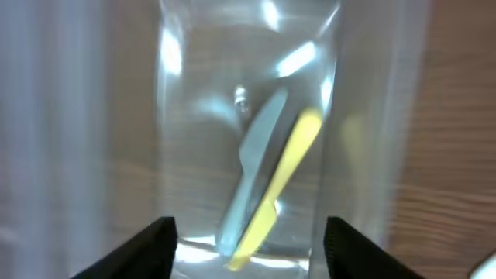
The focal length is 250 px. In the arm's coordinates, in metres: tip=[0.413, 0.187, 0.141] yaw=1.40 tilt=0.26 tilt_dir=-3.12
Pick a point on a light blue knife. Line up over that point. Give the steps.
Light blue knife: pixel (252, 159)
Spot straight below the gripper: (253, 148)
Gap right in the image ~ -0.001 m
Gap up in the image ~ -0.010 m
Image right, in the arm's axes = (cos(yaw), sin(yaw)) = (cos(1.40), sin(1.40)) = (0.170, 0.985)
Image up, in the arm's axes = (-sin(yaw), cos(yaw)) = (-0.985, 0.170)
Move = gap right * image right + gap up * image up = -0.001 * (0.170, 0.985) + (-0.010) * (-0.985, 0.170) = (0.010, -0.003) m
New position = tip + move = (0.413, 0.187) + (0.010, -0.003) = (0.423, 0.184) m
Distance to move = sqrt(0.010**2 + (-0.003)**2) = 0.010 m
Lined up before the move (within 0.02 m)? 0.010 < 0.02, so yes
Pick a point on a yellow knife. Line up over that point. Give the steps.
Yellow knife: pixel (284, 174)
Spot straight below the gripper: (253, 148)
Gap right in the image ~ 0.030 m
Gap up in the image ~ -0.025 m
Image right, in the arm's axes = (cos(yaw), sin(yaw)) = (cos(1.40), sin(1.40)) = (0.170, 0.985)
Image up, in the arm's axes = (-sin(yaw), cos(yaw)) = (-0.985, 0.170)
Move = gap right * image right + gap up * image up = 0.030 * (0.170, 0.985) + (-0.025) * (-0.985, 0.170) = (0.030, 0.025) m
New position = tip + move = (0.413, 0.187) + (0.030, 0.025) = (0.443, 0.212) m
Distance to move = sqrt(0.030**2 + 0.025**2) = 0.039 m
Lined up before the move (within 0.02 m)? 0.039 >= 0.02, so no
